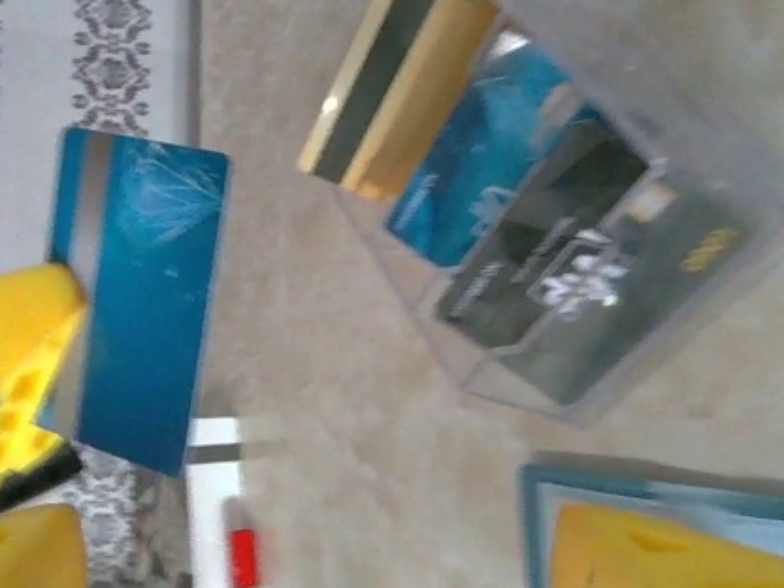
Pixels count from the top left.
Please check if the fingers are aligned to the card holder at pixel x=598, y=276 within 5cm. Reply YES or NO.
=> NO
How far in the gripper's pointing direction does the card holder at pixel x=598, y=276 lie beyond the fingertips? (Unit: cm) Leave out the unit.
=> 13
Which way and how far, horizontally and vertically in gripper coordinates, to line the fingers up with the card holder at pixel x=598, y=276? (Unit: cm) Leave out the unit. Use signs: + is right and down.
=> 8, 3
